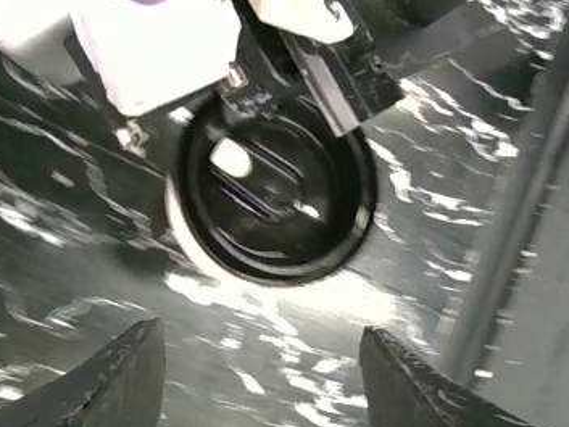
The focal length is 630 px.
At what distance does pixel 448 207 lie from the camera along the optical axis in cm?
47.4

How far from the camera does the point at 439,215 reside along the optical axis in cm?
47.1

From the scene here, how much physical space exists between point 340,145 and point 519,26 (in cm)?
29.9

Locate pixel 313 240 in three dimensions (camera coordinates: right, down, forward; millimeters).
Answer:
(13, 12, 274)

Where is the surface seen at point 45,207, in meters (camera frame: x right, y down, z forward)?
(-0.146, -0.004, 0.384)

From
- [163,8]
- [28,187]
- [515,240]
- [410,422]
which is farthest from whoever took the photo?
[515,240]

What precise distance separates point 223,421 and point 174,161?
8.87 inches

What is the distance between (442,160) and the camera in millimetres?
474

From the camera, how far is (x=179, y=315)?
406mm

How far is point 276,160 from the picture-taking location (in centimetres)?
27.7

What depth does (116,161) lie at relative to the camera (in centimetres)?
39.9

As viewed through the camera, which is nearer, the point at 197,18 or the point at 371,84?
the point at 197,18

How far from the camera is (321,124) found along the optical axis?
0.907 ft

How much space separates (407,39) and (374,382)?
3.35 inches

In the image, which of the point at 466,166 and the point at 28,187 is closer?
the point at 28,187

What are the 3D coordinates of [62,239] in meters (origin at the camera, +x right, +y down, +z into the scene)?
(-0.138, 0.016, 0.386)

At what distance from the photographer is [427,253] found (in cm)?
46.6

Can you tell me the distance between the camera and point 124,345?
124 mm

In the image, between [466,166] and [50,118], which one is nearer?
[50,118]

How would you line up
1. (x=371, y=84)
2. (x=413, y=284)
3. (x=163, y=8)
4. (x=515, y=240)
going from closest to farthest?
(x=163, y=8), (x=371, y=84), (x=413, y=284), (x=515, y=240)

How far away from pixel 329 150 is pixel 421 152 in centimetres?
20.6

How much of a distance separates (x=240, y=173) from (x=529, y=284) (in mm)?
314

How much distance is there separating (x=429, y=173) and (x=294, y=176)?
0.218 m
